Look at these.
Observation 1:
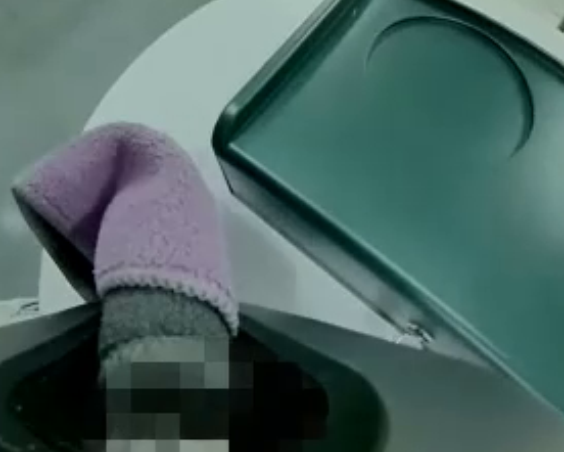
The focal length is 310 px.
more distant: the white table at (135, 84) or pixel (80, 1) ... pixel (80, 1)
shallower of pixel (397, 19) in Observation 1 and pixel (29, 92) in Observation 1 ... pixel (397, 19) in Observation 1
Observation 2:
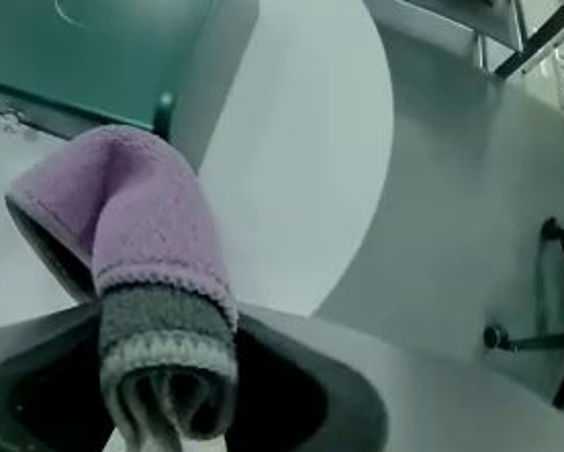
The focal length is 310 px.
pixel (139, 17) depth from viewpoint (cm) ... 11.5
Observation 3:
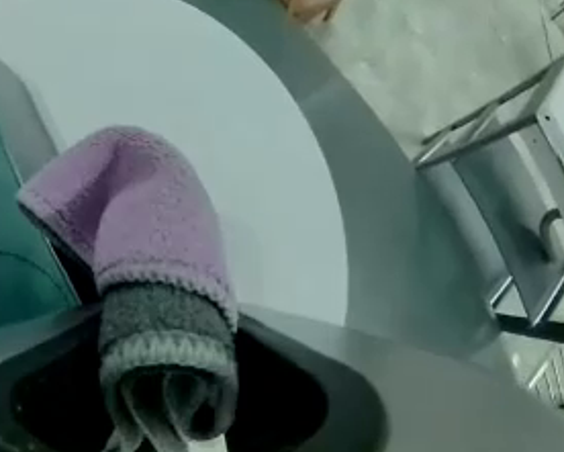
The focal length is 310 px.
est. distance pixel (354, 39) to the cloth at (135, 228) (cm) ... 156.5
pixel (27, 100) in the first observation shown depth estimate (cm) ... 94.4
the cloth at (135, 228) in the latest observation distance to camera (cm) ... 8.4
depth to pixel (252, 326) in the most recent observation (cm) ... 8.3
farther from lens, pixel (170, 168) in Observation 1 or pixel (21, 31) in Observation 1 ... pixel (21, 31) in Observation 1
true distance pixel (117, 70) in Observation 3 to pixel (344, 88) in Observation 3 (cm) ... 91.6
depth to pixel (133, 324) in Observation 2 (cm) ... 7.1
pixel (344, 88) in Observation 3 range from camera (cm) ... 96.9
